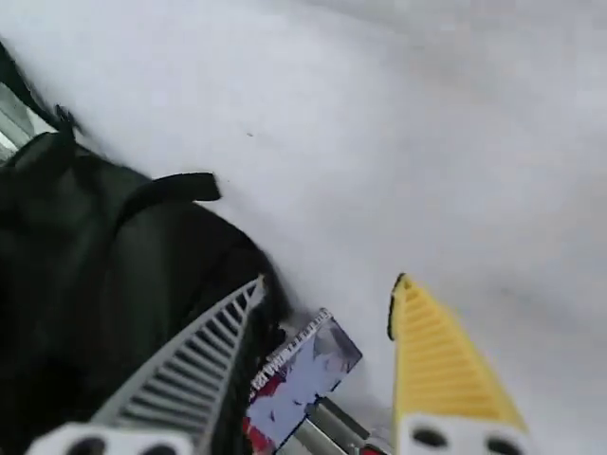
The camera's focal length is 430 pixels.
proximity winner the spot at pixel (422, 219) vs the spot at pixel (507, 207) - The spot at pixel (507, 207)
the spot at pixel (536, 25) depth from viewpoint - 104 millimetres
the spot at pixel (193, 49) depth value - 192 millimetres
the spot at pixel (275, 189) camera range - 218 millimetres
